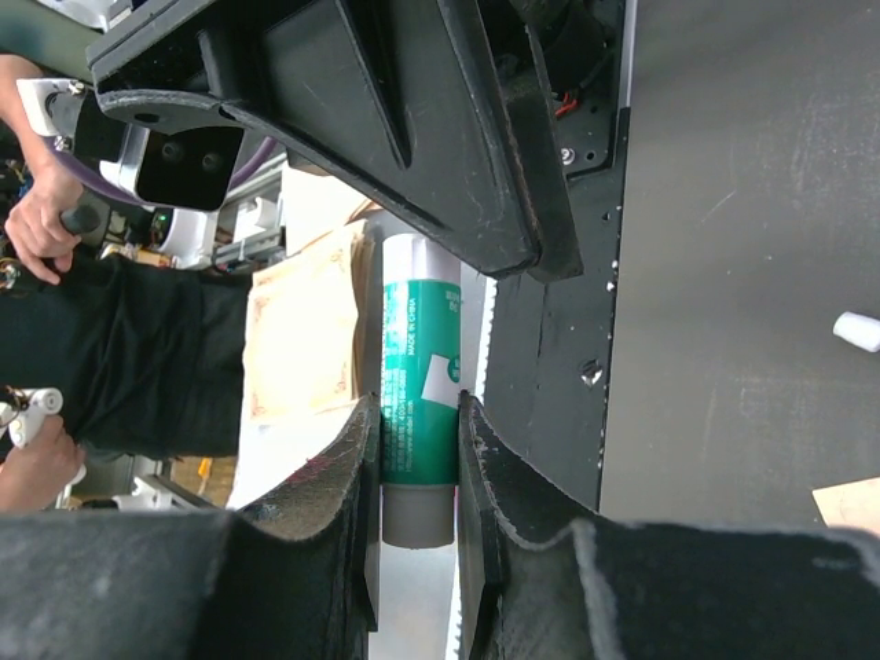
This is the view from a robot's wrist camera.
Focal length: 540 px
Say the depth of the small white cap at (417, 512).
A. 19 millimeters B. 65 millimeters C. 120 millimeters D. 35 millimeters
C.
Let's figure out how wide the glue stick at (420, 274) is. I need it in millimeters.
18 millimeters.
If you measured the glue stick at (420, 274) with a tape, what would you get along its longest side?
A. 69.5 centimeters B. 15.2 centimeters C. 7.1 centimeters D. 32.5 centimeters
C.
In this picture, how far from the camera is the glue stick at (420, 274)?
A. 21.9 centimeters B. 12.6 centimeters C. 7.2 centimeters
B.
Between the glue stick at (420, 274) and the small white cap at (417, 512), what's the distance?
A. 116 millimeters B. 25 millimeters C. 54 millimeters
C.
